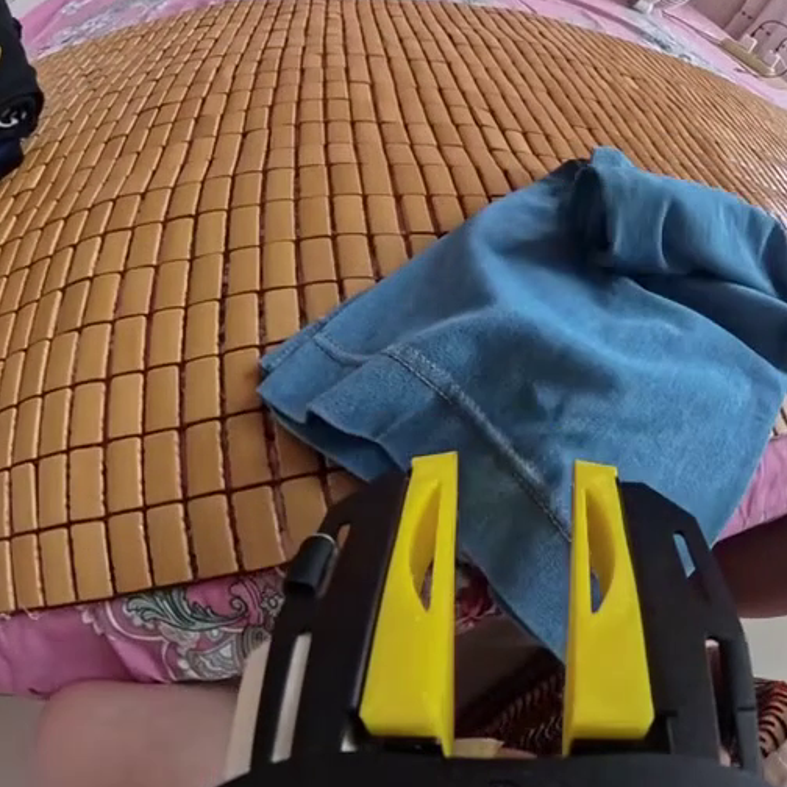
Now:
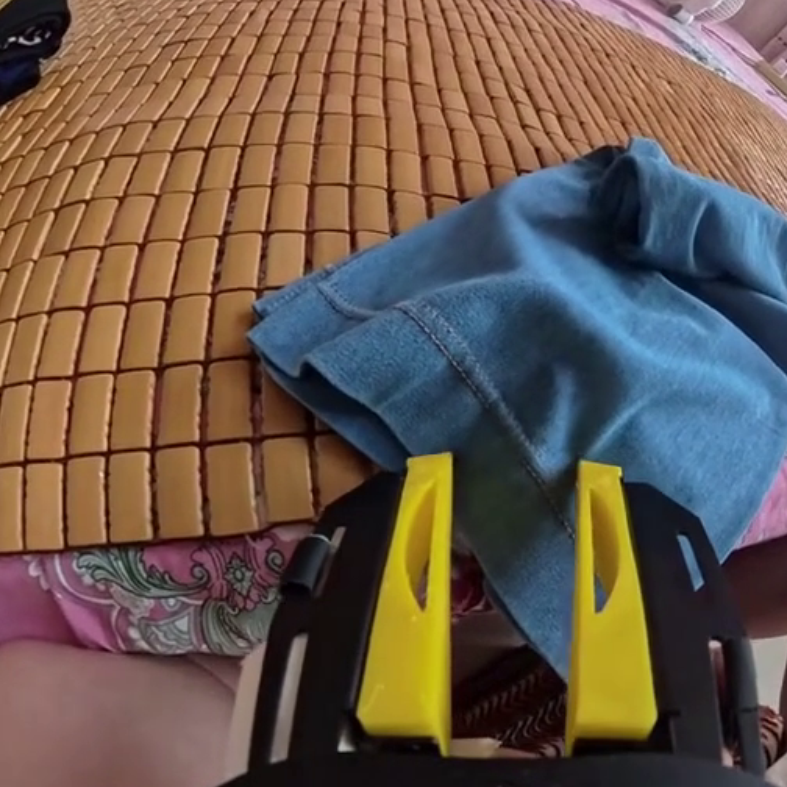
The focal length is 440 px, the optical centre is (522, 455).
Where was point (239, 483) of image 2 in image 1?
[265, 522]
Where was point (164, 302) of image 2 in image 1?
[177, 366]
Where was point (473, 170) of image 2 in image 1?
[446, 203]
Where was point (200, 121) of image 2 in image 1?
[185, 187]
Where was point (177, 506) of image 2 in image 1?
[212, 548]
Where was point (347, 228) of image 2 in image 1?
[334, 278]
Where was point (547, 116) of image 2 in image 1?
[513, 135]
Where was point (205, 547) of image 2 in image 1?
[240, 581]
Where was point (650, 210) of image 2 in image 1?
[615, 217]
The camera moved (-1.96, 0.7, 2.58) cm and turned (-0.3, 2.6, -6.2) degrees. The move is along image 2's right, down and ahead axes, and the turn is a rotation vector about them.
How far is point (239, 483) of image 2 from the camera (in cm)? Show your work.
Match in image 1: (265, 522)
Lens distortion: too large to triangulate
Depth ~ 21.6 cm
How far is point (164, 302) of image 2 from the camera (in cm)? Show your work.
Match in image 1: (177, 366)
Lens distortion: too large to triangulate
Depth ~ 22.4 cm
